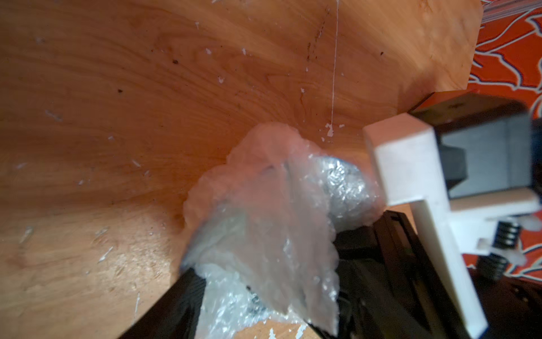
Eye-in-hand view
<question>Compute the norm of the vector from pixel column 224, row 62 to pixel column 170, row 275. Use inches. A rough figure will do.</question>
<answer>6 inches</answer>
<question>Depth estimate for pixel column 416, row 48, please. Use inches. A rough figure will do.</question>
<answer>12 inches</answer>
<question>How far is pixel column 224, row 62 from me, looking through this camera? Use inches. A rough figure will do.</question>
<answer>5 inches</answer>
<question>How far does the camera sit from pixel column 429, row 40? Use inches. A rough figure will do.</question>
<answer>13 inches</answer>
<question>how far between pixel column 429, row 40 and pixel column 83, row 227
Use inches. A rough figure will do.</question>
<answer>19 inches</answer>
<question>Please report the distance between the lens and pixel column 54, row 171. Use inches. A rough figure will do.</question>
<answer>4 inches</answer>
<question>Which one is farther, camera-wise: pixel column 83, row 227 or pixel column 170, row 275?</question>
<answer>pixel column 170, row 275</answer>
